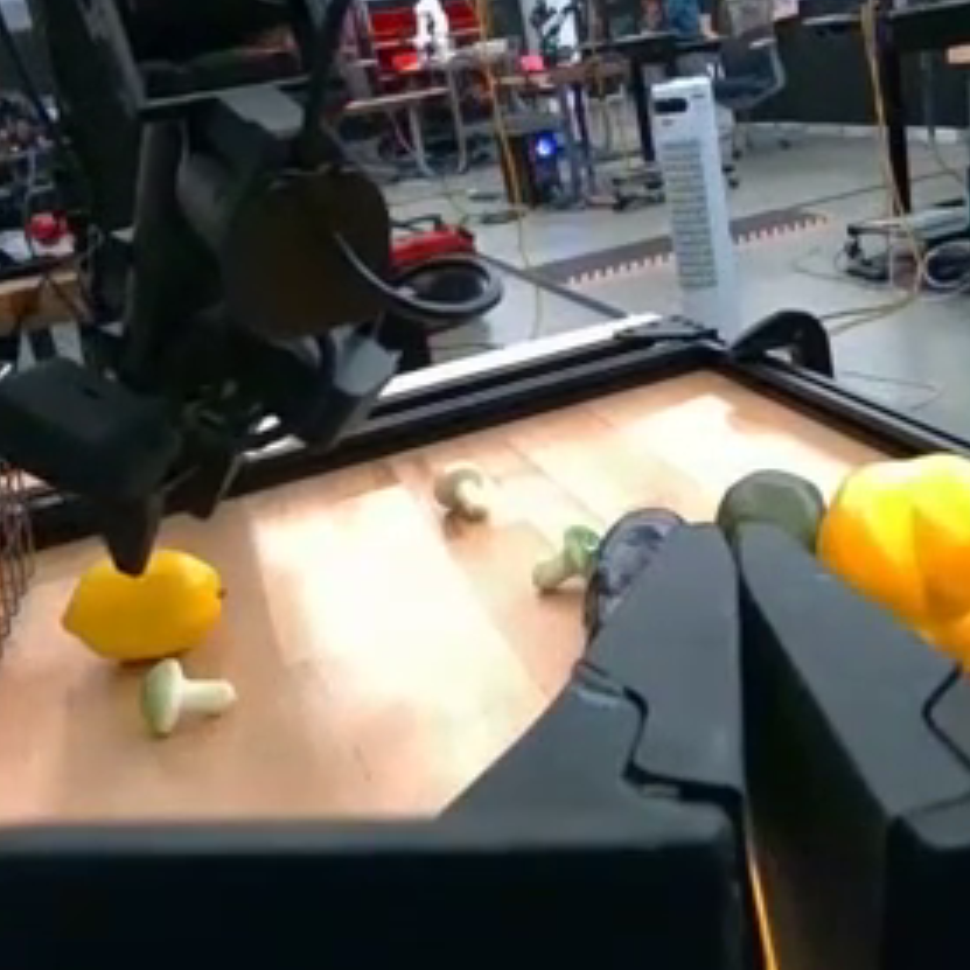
length (the lemon at x=141, y=618) (mm) ... 65
required jaw opening for the lemon at x=141, y=618 (mm) ... 41
estimated depth of the lemon at x=141, y=618 (mm) ... 524
